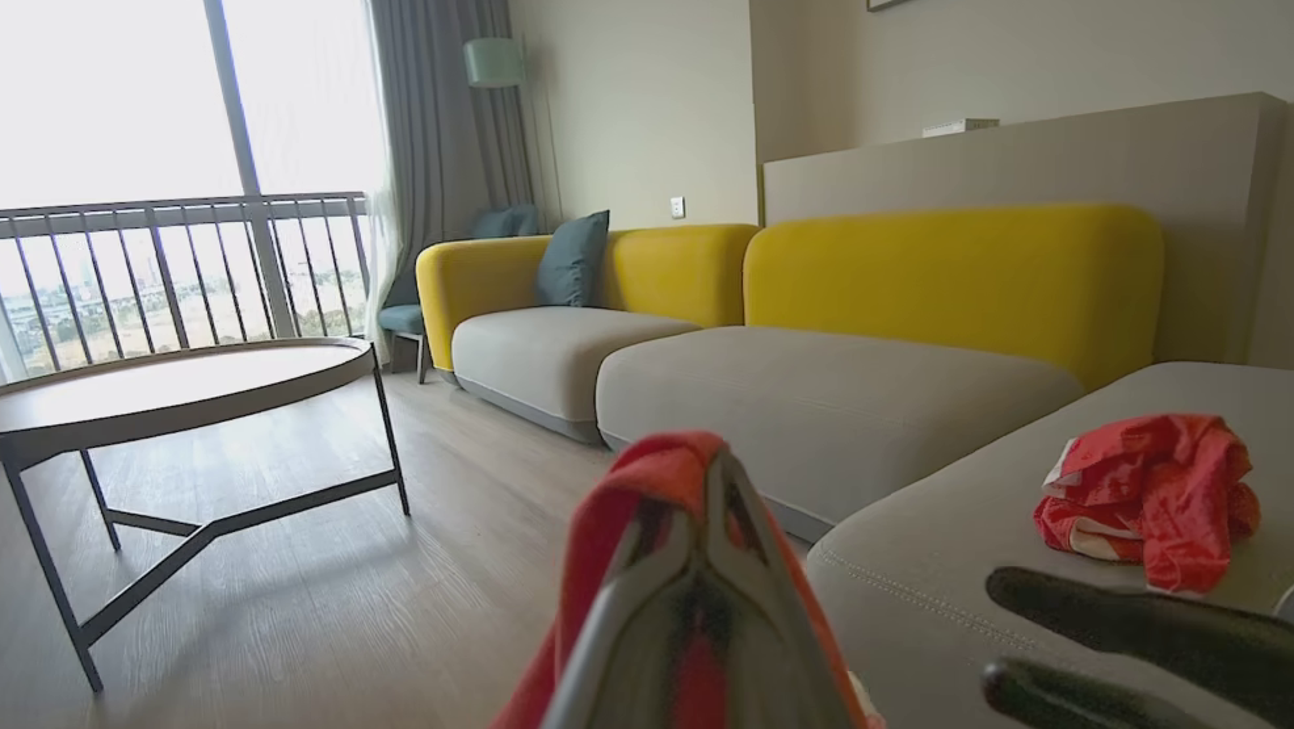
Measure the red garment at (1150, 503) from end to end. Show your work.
True span: about 13.3 cm
Edge pixels: (1129, 560), (1186, 414)
Span in the image = sqrt((1186 - 1129)^2 + (560 - 414)^2) = 157 px
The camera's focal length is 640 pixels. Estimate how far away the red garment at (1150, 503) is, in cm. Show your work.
Depth = focal length * true span / span in the image = 640 * 13.3 / 157 = 54.2 cm
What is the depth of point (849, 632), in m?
0.62
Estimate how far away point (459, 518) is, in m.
1.55
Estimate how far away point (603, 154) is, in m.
2.98
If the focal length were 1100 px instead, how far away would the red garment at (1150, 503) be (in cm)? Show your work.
Depth = focal length * true span / span in the image = 1100 * 13.3 / 157 = 93.2 cm
